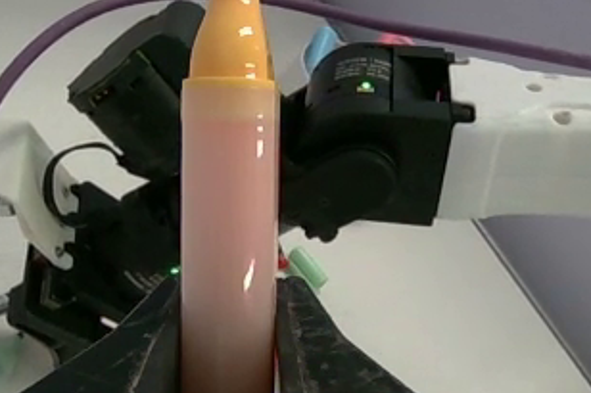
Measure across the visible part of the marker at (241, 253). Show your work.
Real span ≈ 1.4 cm
Opposite edges: (181, 253), (275, 253)
Span in the image = 275 − 181 = 94 px
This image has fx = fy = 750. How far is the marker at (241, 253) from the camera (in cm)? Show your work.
Distance = focal length × real span ÷ span in the image = 750 × 1.4 ÷ 94 = 11.2 cm
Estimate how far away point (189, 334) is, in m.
0.107
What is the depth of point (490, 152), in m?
0.315
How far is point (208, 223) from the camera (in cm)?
11.0
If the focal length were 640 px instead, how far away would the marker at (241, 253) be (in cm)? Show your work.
Distance = focal length × real span ÷ span in the image = 640 × 1.4 ÷ 94 = 9.5 cm
